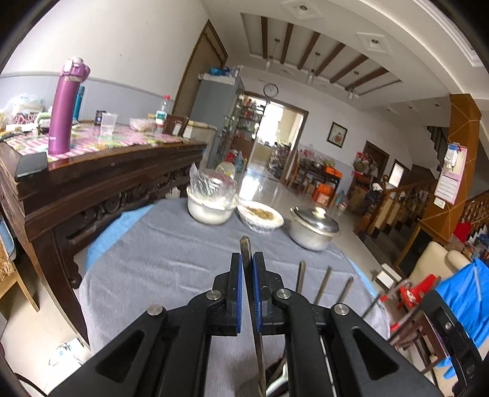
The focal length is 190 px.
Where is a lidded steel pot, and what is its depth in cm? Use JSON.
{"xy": [313, 231], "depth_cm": 62.3}
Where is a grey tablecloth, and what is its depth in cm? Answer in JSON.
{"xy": [171, 260], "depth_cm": 41.2}
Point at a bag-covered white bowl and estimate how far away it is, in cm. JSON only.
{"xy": [210, 210], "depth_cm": 58.1}
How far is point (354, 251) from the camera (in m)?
2.316
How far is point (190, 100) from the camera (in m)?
2.617
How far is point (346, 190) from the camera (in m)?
4.725
